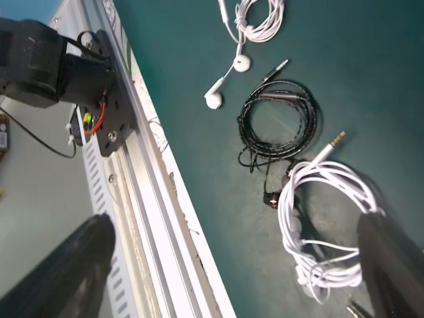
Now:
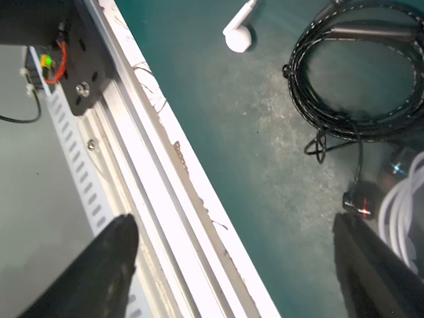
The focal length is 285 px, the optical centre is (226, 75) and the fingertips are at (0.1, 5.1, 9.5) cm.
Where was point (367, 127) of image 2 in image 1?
[278, 151]
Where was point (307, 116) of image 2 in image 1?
[248, 147]
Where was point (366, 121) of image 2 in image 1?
[279, 148]
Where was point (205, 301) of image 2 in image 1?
[178, 298]
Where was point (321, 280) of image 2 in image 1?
[254, 260]
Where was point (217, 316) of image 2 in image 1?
[187, 311]
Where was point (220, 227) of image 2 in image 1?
[194, 233]
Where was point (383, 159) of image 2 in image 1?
[285, 170]
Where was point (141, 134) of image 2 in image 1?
[148, 168]
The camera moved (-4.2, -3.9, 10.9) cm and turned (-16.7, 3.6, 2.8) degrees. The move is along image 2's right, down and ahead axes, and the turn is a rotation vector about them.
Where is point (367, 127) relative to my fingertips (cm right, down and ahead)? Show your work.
In image 1: (278, 151)
Lens distortion: small
Corrected for the turn = (278, 151) rotated by (16.7, -3.6, -2.8) degrees = (260, 64)
Parallax in x = 260 − 367 = -107 px
Pixels from centre = 260 − 226 = 34 px
Depth = (focal length × move right − pixels from centre × move ahead) ÷ parallax = (285 × (-4.2) − 34 × 10.9) ÷ (-107) = (-1197 − 370.6) ÷ (-107) = -1567.6 ÷ (-107) = 14.7 cm
Right of the camera ≈ 7.2 cm
Down from the camera ≈ 2.5 cm
From the fingertips = (right, down, depth) − fingertips = (7.2, 2.5, 14.7) − (0.1, 5.1, 9.5) = (7.1, -2.6, 5.2) cm
Is that point where the fingertips would close? no
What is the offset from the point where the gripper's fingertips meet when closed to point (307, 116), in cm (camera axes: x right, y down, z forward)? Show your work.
In image 1: (248, 147)
Lens distortion: small
Corrected for the turn = (248, 147) rotated by (16.7, -3.6, -2.8) degrees = (231, 62)
Parallax in x = 231 − 307 = -76 px
Pixels from centre = 231 − 226 = 5 px
Depth = (focal length × move right − pixels from centre × move ahead) ÷ parallax = (285 × (-4.2) − 5 × 10.9) ÷ (-76) = (-1197 − 54.5) ÷ (-76) = -1251.5 ÷ (-76) = 16.5 cm
Right of the camera ≈ 4.7 cm
Down from the camera ≈ 2.2 cm
From the fingertips = (right, down, depth) − fingertips = (4.7, 2.2, 16.5) − (0.1, 5.1, 9.5) = (4.6, -2.9, 7.0) cm
Is that point where the fingertips would close? no
